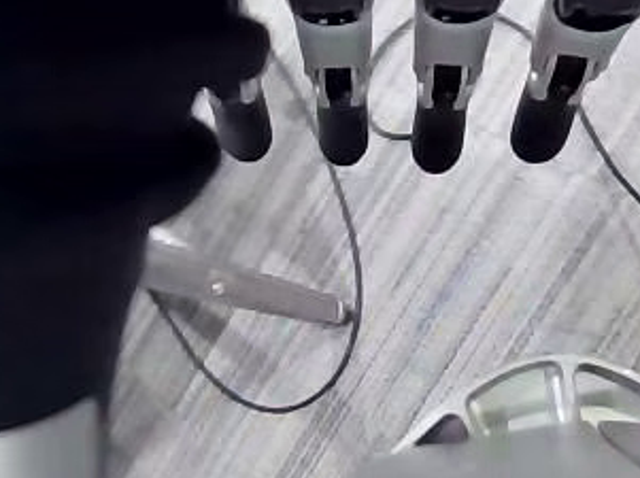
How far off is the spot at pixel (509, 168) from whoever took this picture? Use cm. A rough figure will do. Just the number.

67

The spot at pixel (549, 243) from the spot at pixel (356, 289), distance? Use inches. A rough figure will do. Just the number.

8

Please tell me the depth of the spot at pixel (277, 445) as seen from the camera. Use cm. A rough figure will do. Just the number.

70

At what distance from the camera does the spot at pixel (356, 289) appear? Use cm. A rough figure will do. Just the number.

71

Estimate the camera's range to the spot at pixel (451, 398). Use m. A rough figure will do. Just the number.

0.63

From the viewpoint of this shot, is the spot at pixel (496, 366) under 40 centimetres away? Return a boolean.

False

